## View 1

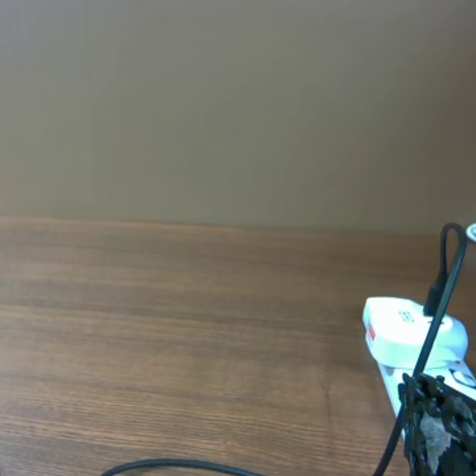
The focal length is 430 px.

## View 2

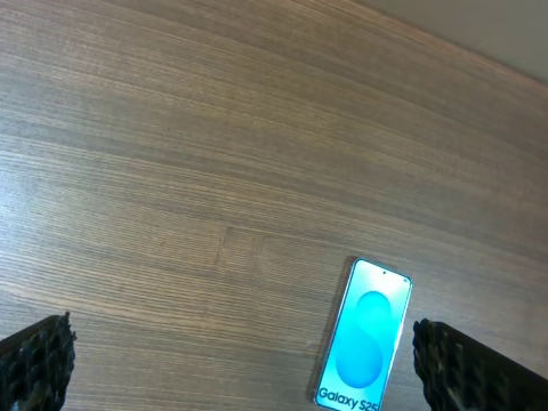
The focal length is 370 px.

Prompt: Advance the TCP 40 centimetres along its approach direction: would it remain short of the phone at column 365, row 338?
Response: no

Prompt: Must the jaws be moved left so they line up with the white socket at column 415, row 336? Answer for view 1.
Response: no

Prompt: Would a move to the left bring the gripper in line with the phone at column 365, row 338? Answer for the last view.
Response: no

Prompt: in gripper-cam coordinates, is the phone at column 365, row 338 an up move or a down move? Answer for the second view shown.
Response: down

